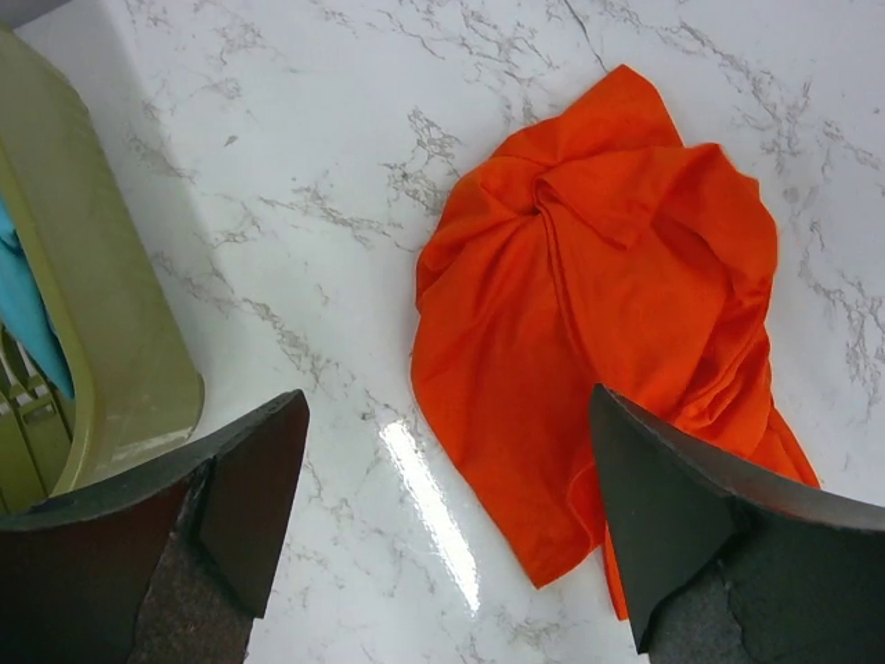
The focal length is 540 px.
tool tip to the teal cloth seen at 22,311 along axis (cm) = 13.6
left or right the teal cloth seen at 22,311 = left
